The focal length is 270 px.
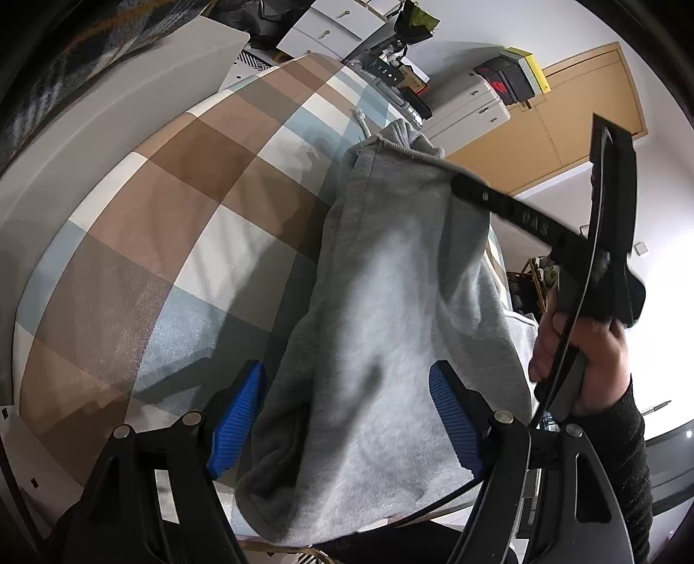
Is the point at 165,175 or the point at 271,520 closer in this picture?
the point at 271,520

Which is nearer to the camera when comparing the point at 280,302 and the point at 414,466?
the point at 414,466

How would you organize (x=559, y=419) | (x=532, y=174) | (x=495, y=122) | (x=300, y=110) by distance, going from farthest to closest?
(x=532, y=174) > (x=495, y=122) > (x=300, y=110) > (x=559, y=419)

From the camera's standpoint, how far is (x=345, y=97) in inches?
12.92

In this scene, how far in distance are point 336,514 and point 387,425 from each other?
5.6 centimetres

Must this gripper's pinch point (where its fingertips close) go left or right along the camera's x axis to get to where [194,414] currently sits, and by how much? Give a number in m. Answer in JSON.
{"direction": "left", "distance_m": 0.050}

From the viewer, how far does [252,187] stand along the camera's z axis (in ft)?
0.605

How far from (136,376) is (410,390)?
15.3cm

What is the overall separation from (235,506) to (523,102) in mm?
2245

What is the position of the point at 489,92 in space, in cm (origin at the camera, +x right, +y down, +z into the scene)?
(70.1, -100.3, 88.5)

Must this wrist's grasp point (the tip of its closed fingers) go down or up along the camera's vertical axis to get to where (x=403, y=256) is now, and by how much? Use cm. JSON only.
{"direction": "up", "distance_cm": 6.0}

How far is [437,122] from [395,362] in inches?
55.25

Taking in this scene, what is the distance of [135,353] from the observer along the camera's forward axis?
0.109 metres

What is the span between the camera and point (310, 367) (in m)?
0.132

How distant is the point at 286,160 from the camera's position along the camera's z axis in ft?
0.697

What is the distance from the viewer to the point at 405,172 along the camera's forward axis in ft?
0.577

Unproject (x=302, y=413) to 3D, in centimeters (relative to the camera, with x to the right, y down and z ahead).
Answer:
(-2.2, 5.8, 12.6)

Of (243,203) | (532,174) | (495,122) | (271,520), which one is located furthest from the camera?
(532,174)

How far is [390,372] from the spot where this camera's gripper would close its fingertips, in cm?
2.6

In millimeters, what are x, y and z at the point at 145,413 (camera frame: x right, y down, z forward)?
(-106, 61, 103)

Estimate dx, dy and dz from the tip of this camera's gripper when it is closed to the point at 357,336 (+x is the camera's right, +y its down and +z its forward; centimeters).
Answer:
(0.5, -1.6, 0.1)

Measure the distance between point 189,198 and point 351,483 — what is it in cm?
19.7

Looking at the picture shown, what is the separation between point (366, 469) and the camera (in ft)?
0.394

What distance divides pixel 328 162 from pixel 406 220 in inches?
5.27

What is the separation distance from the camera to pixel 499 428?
6.6 centimetres

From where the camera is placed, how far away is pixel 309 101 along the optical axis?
0.261 metres

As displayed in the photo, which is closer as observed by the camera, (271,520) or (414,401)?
(271,520)
